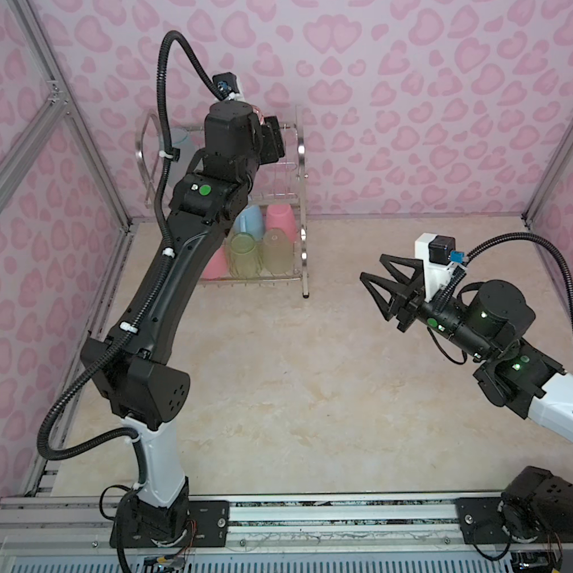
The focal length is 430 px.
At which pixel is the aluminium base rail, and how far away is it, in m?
(296, 528), 0.751 m
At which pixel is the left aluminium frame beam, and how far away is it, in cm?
(56, 104), 90.7 cm
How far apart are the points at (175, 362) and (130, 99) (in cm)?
61.1
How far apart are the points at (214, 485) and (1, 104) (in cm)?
81.1
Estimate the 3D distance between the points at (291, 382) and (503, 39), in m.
0.854
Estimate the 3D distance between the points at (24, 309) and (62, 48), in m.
0.545
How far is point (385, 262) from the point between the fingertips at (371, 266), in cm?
2.8
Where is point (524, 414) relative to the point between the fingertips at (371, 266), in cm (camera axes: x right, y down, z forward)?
17.5, 18.5, -13.1
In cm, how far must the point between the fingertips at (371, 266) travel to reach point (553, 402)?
29.8
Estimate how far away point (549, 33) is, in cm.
88.4
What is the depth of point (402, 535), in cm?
73.8
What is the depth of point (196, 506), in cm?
76.2
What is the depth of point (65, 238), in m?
0.994
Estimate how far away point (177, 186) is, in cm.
54.7
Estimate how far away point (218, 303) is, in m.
1.049
